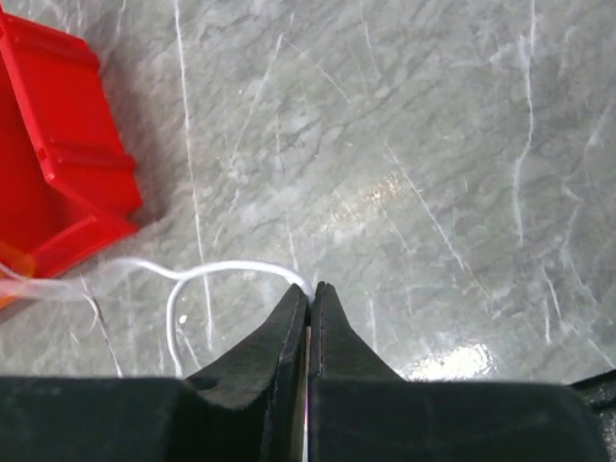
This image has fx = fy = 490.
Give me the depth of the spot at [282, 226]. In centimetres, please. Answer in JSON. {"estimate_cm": 32.3}
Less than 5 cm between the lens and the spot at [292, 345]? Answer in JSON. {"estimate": false}
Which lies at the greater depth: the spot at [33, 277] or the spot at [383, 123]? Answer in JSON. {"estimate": "spot at [33, 277]"}
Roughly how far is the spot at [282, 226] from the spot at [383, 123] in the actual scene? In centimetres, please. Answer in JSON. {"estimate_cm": 9.4}
